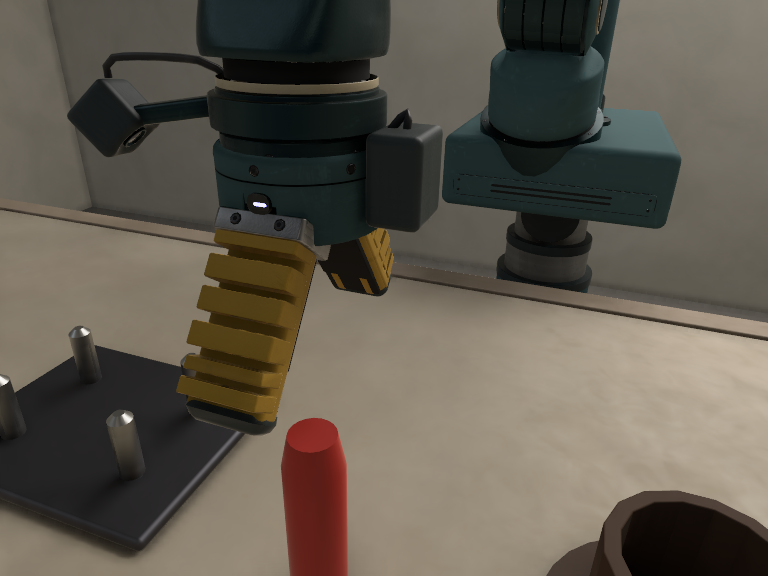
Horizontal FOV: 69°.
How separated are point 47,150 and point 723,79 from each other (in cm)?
322.5

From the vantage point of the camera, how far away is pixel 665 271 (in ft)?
7.80

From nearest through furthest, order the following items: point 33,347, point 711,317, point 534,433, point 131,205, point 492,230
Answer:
point 534,433 < point 33,347 < point 711,317 < point 492,230 < point 131,205

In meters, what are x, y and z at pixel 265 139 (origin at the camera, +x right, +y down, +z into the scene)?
(-0.043, -0.053, 0.201)

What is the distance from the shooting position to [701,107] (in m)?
2.09

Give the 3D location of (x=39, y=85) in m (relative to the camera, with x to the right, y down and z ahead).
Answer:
(-1.807, -1.062, 2.934)

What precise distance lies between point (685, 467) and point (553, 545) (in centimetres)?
14.7

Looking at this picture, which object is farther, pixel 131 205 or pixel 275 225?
pixel 131 205

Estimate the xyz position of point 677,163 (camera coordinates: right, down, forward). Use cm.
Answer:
(35.9, -15.2, 68.5)

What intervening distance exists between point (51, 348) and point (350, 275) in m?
0.44

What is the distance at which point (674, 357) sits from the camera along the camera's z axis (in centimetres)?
59.2

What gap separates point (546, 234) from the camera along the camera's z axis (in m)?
0.90

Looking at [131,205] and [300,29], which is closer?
[300,29]

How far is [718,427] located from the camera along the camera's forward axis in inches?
19.34

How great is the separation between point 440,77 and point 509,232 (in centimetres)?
162.1

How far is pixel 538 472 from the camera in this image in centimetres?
43.9

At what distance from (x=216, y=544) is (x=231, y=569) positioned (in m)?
0.02

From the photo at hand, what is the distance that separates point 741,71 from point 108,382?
2.31 meters

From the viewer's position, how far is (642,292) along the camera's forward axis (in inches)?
96.41

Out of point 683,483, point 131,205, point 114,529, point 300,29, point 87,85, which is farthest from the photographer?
point 131,205

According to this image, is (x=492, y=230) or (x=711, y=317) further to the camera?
(x=492, y=230)

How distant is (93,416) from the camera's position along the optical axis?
0.47 metres

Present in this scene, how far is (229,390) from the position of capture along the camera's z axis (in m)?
0.20
